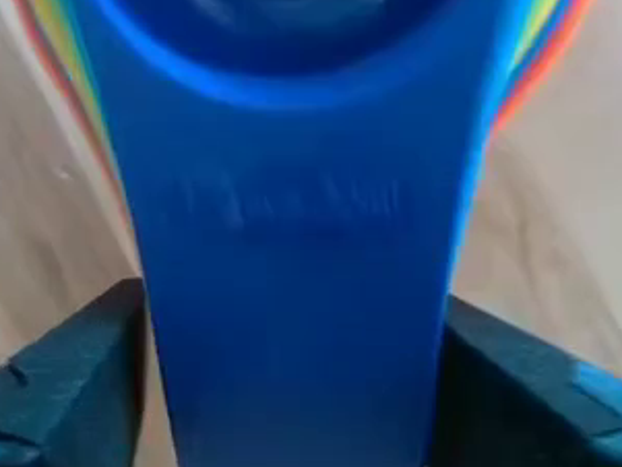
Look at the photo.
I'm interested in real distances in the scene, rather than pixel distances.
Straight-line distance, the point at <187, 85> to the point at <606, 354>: 4.7 inches.
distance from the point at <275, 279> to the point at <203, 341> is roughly 0.5 inches
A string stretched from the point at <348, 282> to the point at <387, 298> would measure 0.2 inches.
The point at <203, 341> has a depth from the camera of 3.2 inches.
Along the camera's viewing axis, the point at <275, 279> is 3.1 inches out.
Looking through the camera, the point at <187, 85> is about 2.6 inches away.
